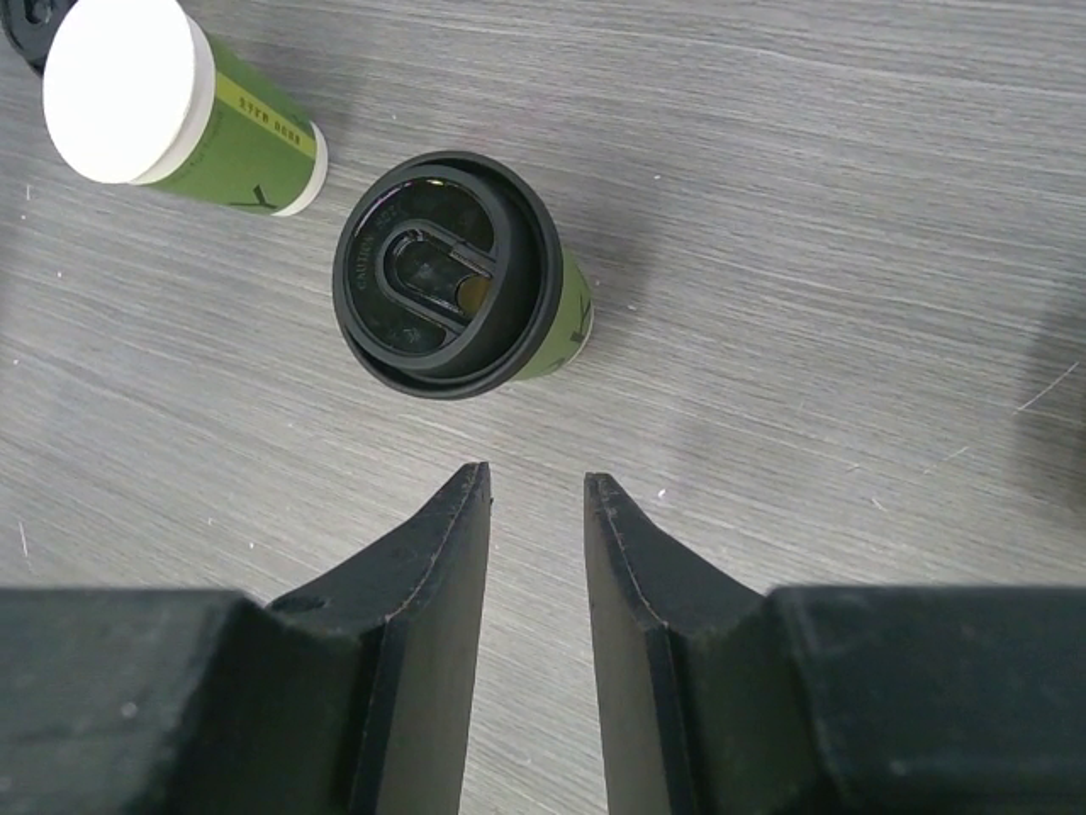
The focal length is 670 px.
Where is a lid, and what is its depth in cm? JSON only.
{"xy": [438, 258], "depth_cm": 22.8}
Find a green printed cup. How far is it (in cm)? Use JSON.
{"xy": [153, 106], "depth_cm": 28.1}
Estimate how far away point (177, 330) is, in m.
0.42
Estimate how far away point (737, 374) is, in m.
0.31
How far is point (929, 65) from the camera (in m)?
0.28
